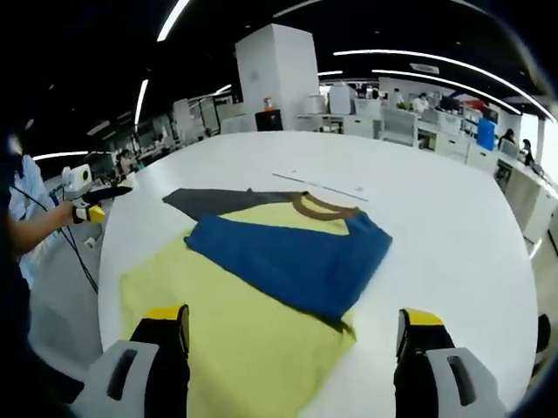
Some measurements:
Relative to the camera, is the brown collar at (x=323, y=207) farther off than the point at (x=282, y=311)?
yes
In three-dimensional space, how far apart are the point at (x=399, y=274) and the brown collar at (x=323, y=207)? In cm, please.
Around 18.8 cm, point to point.
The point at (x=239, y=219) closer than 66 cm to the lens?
yes
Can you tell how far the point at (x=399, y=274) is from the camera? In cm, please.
About 20.5 cm from the camera.
